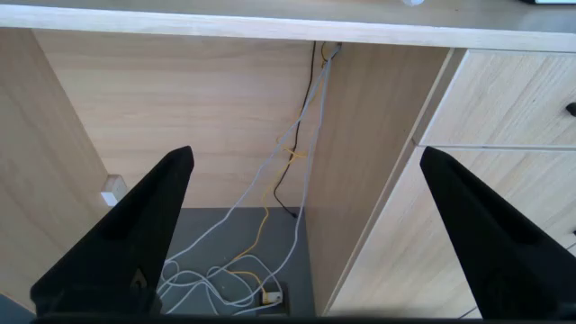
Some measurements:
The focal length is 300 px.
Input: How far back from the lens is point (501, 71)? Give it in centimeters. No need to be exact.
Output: Around 30 cm
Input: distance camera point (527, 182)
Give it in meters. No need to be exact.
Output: Around 0.35 m
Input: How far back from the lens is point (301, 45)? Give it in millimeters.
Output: Around 743 mm
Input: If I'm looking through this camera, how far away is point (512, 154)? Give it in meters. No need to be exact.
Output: Around 0.32 m
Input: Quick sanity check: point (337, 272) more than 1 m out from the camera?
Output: No
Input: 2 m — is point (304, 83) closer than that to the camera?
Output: Yes
